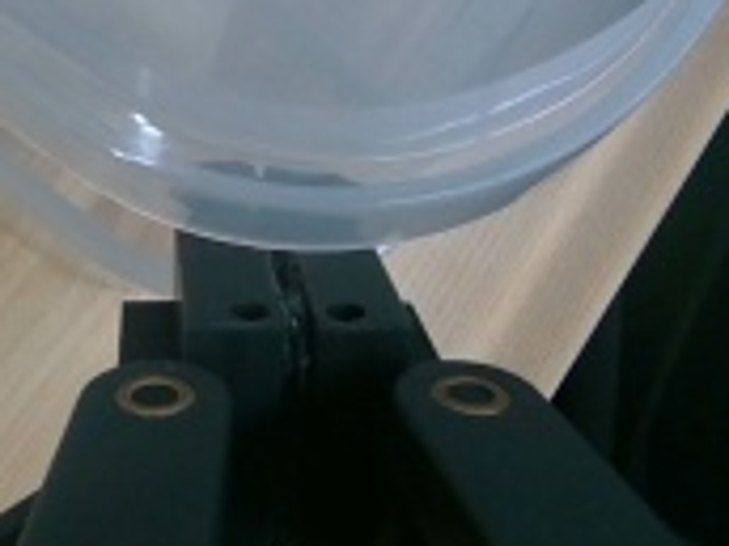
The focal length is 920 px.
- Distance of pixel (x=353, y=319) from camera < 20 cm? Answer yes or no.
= Yes.
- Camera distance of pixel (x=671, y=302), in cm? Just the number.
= 29.6
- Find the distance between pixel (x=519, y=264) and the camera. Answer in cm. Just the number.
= 26.3
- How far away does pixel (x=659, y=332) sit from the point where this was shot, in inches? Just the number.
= 11.7
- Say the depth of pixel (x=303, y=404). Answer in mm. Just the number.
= 90
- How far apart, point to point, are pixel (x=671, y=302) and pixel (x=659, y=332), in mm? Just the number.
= 10
